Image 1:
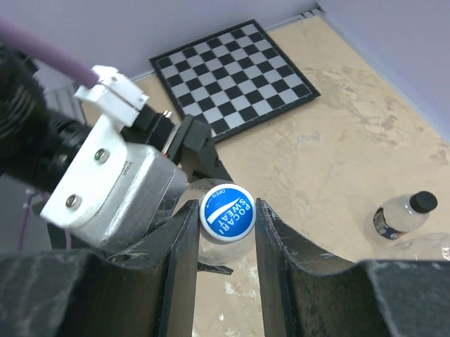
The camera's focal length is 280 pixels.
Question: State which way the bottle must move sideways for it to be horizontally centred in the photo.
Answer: left

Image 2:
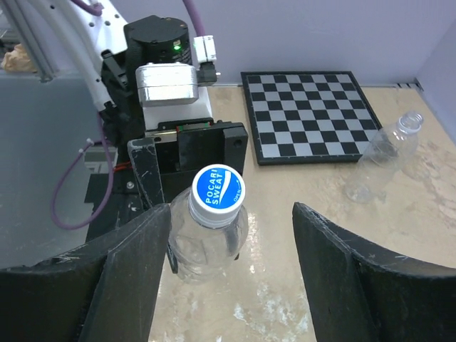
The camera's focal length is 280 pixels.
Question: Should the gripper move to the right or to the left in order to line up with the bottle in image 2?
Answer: right

